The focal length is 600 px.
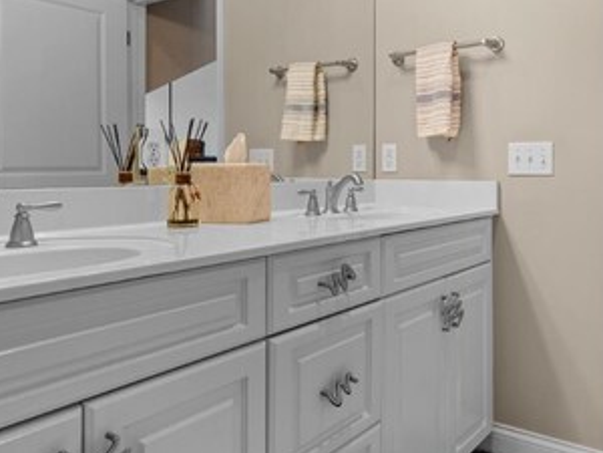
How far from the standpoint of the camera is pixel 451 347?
1747 mm

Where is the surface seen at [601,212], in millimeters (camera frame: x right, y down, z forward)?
(927, -40, 1730)

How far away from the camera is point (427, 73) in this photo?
2006 millimetres

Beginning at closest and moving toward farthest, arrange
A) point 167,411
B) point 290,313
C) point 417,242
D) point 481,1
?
point 167,411
point 290,313
point 417,242
point 481,1

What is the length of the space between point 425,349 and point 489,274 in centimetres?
47

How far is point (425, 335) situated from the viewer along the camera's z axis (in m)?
1.63

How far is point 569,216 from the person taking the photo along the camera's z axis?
70.8 inches

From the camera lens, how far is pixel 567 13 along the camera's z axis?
173cm

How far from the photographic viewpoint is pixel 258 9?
1979 millimetres

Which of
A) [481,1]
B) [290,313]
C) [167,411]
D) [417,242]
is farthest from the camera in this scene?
[481,1]

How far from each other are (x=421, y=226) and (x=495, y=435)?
0.91 meters

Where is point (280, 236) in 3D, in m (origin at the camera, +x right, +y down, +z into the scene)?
(-0.04, 0.02, 1.29)

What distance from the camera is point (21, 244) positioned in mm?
1307

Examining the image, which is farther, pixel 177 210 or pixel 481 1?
pixel 481 1

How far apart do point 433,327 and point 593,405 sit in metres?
0.63

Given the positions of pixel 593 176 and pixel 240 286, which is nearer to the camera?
pixel 240 286

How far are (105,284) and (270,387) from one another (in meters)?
0.41

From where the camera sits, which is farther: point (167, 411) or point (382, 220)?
point (382, 220)

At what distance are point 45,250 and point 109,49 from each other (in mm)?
584

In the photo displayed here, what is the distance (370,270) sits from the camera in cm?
143

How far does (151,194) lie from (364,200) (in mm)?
867

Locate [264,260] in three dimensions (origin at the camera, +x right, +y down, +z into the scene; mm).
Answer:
(-62, 61, 1160)

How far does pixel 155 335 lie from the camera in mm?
989
